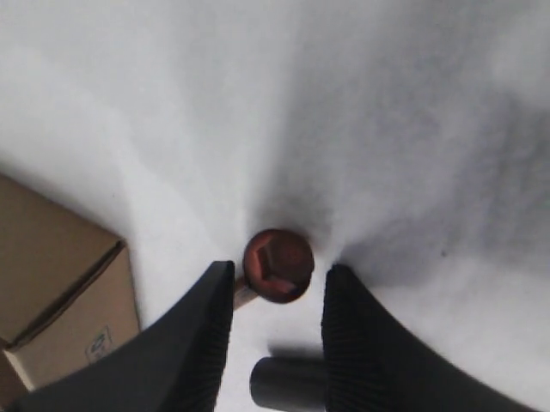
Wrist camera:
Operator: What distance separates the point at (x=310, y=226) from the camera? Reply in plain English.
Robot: I'd say 119 millimetres.
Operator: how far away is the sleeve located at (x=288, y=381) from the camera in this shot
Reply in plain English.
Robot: Around 155 millimetres.
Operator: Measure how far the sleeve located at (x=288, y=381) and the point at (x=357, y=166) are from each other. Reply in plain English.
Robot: Around 94 millimetres.
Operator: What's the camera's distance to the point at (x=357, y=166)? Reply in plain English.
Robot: I'd say 102 millimetres.
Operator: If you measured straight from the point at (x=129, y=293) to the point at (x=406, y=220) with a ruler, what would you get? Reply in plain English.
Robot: Roughly 129 millimetres.
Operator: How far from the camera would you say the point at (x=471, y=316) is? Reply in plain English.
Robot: Roughly 111 millimetres.
